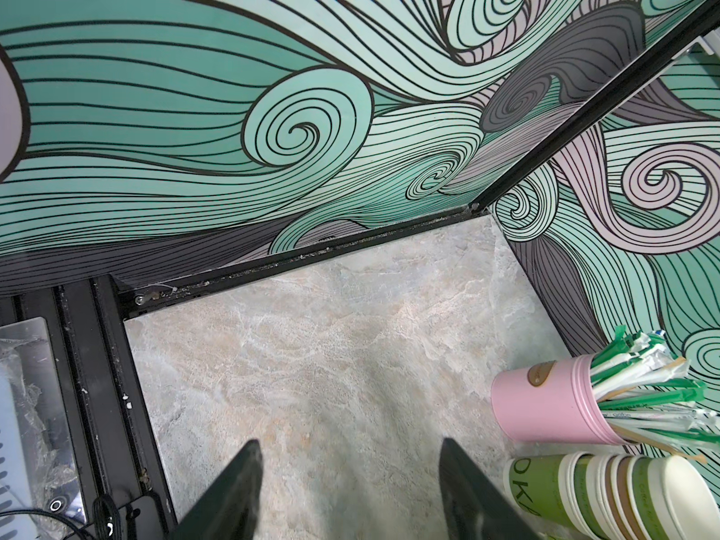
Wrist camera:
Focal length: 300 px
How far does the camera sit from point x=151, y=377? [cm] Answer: 31.8 centimetres
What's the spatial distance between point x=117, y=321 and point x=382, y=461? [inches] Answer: 13.8 inches
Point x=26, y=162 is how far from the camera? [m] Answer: 0.196 metres
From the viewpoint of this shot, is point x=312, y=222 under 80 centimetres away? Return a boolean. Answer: True
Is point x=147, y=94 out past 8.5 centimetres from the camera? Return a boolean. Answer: True
